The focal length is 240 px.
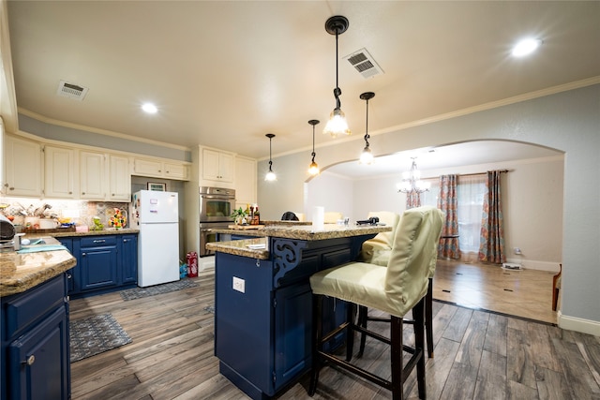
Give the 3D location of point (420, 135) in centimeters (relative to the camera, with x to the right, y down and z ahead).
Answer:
(170, -91, 337)

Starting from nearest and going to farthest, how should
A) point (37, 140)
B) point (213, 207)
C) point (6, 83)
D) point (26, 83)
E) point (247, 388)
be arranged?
1. point (247, 388)
2. point (6, 83)
3. point (26, 83)
4. point (37, 140)
5. point (213, 207)

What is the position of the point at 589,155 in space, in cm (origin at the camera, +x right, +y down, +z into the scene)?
(289, -45, 238)

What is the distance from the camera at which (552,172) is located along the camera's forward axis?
5258 millimetres

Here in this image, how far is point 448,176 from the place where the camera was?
643 centimetres

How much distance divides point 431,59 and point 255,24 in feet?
4.94

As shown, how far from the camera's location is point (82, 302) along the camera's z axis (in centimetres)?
319

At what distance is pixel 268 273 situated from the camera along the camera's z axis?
1.44 m

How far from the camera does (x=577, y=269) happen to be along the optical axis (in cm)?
242

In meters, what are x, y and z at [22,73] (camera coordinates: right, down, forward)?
(-2.60, -1.18, 2.22)

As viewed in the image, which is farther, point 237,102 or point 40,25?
point 237,102

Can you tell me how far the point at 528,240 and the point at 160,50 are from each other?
767cm

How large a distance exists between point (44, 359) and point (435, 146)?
400 centimetres

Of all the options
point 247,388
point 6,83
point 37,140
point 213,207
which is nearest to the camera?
point 247,388

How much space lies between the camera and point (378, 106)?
2953mm

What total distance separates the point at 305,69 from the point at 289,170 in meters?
2.82

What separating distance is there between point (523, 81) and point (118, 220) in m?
5.78

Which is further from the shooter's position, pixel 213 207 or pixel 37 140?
pixel 213 207

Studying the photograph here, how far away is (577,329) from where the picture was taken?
7.85 feet

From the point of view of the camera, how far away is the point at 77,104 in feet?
9.52

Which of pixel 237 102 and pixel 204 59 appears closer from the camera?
pixel 204 59

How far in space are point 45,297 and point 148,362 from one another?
126cm

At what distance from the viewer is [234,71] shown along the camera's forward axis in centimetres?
226
